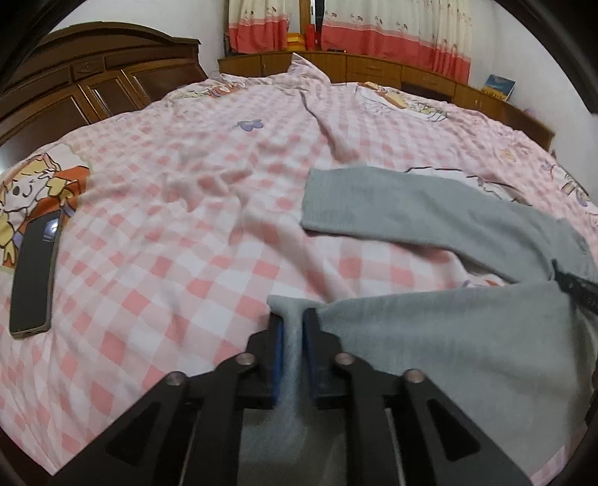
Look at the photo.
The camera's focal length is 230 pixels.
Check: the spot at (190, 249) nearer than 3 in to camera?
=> No.
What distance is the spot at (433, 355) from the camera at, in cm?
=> 9 cm.
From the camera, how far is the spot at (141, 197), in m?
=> 0.23 m.
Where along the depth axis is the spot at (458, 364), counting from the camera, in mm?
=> 84 mm.
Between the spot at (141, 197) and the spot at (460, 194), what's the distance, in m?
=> 0.39 m.
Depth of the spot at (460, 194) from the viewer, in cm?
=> 22 cm.
